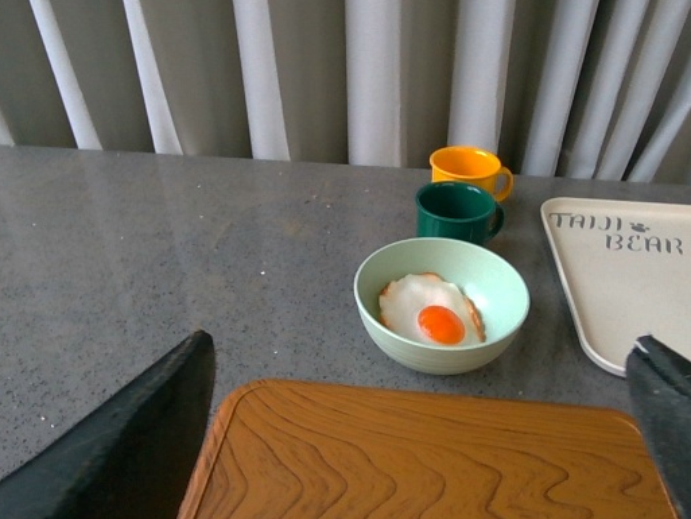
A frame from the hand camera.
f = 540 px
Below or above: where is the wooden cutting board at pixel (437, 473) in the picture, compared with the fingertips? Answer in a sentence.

In the picture, the wooden cutting board at pixel (437, 473) is below the fingertips.

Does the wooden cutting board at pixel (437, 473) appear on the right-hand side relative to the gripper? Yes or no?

Yes

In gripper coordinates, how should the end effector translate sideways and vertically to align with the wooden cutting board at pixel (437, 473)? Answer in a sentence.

It's 32 millimeters right and 210 millimeters down in the gripper's frame.

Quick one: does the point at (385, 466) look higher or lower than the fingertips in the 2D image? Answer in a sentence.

In the 2D image, the point at (385, 466) appears lower than the fingertips.

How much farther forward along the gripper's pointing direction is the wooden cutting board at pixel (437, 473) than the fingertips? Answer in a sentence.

The forward offset of the wooden cutting board at pixel (437, 473) from the gripper's fingertips along the gripper's pointing direction is 126 millimeters.

